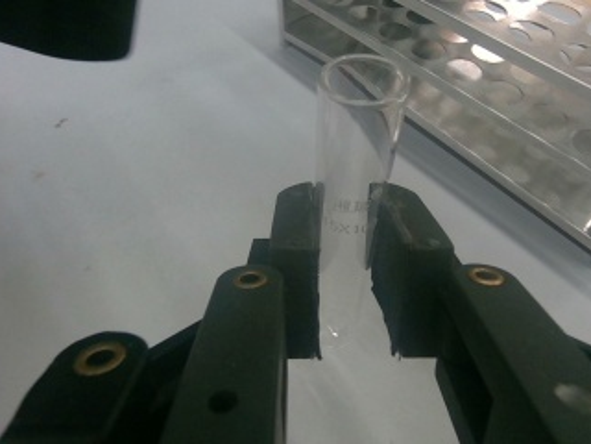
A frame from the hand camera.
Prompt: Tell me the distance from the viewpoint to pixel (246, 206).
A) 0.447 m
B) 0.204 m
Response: B

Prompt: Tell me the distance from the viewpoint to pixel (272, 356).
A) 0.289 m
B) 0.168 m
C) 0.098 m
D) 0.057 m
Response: D

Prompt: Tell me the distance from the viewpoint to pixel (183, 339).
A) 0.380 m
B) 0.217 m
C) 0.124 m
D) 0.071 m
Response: D

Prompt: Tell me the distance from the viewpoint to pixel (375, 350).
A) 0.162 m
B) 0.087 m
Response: A

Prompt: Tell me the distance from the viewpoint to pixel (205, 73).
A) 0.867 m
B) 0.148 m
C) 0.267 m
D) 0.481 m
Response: C

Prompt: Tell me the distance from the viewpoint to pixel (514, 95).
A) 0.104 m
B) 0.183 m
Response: B

